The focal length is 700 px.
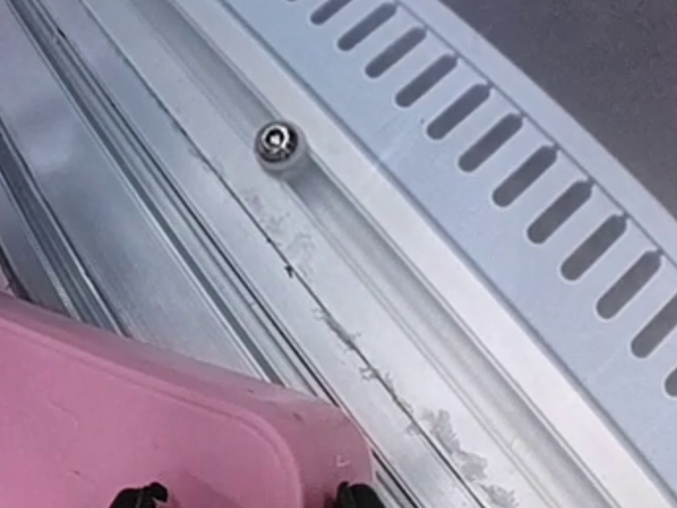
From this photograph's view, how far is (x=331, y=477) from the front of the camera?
9.6 cm

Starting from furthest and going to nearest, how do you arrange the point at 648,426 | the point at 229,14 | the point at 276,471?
1. the point at 229,14
2. the point at 648,426
3. the point at 276,471

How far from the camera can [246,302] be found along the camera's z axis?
0.504ft

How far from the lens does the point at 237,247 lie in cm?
15.8

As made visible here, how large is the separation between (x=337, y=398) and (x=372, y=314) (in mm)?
19

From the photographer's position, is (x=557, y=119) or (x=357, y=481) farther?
(x=557, y=119)

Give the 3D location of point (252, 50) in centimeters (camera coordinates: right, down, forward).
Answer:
(-2.1, -5.1, 17.0)

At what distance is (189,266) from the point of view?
0.16 m

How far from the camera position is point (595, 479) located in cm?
12.9

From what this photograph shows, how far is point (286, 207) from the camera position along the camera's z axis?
6.17 inches

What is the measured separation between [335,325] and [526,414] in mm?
44

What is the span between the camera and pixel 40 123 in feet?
0.59

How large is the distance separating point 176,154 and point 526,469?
10.9cm

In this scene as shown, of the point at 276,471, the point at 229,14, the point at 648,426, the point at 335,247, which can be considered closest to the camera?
the point at 276,471

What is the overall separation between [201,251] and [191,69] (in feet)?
0.16

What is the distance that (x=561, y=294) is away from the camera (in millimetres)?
140

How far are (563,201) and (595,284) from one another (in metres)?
0.02

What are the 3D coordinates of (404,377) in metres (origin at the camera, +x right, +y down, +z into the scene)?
(0.014, 0.025, 0.143)

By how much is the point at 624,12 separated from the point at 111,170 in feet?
0.44

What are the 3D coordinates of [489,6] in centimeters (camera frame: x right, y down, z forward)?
(3.8, -5.9, 16.0)

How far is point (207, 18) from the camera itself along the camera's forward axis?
0.18 metres

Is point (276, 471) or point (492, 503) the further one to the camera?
point (492, 503)
